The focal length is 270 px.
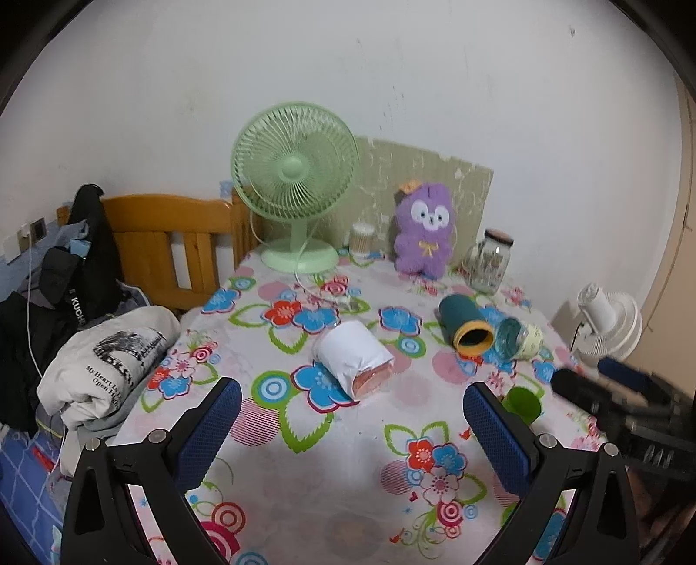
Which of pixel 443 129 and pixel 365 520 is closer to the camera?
pixel 365 520

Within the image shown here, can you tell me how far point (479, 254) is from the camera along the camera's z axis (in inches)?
21.62

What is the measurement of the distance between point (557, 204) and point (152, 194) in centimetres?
117.6

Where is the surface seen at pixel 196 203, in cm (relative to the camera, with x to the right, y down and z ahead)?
(-39.5, -25.6, 56.9)

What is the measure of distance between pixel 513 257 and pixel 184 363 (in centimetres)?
81.8

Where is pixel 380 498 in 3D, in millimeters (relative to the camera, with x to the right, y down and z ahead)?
(27, 177, 194)

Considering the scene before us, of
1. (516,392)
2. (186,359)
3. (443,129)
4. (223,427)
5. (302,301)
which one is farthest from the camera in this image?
(443,129)

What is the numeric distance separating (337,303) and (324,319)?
0.048 metres

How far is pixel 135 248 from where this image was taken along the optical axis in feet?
2.067

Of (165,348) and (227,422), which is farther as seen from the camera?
(165,348)

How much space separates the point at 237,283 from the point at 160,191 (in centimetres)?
45.2

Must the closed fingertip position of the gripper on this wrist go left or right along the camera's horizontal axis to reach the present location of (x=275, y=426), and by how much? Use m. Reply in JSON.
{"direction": "left", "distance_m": 0.077}

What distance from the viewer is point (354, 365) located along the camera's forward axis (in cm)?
26.5

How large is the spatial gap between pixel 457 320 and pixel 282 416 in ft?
0.930

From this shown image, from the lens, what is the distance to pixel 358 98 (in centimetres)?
47.9

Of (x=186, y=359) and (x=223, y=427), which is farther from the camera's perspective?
(x=186, y=359)

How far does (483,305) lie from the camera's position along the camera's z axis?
1.718ft

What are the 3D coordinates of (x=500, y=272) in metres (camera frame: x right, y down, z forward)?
(0.341, -0.070, 0.537)

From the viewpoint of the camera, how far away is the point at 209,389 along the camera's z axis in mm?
269

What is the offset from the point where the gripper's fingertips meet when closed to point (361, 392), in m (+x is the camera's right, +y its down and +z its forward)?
(0.013, 0.064, 0.156)

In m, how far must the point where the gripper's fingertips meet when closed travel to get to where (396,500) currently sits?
0.164

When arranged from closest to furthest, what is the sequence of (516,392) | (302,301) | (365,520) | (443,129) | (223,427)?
(223,427)
(365,520)
(516,392)
(302,301)
(443,129)

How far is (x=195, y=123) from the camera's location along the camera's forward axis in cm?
48.7

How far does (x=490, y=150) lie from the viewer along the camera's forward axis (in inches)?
20.62

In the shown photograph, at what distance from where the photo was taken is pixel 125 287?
669 millimetres

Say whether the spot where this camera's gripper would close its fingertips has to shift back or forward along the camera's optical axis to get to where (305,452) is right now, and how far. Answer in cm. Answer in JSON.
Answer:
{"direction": "forward", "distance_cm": 9.7}

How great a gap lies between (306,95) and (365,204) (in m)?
0.312
